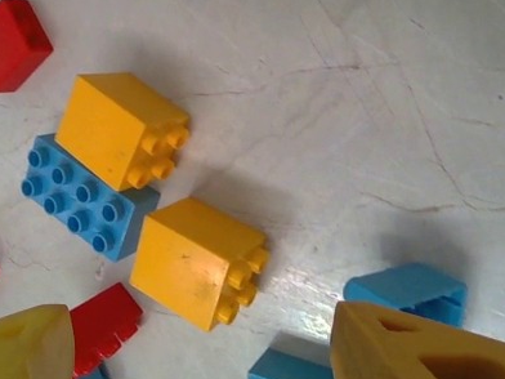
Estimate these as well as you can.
Question: If the frame were rotated by one half-turn, where would the smaller blue brick at (x=414, y=288) sit relative to the yellow brick at (x=119, y=126), right or left?
Answer: left

Question: If you swept your gaze across the photo from one side edge to the other, which edge, left or right, should you start from to reach the smaller blue brick at (x=414, y=288) as early as possible?
Answer: right

Question: Would the yellow brick at (x=119, y=126) appear on the left or right if this photo were shown unmirrored?
Answer: left

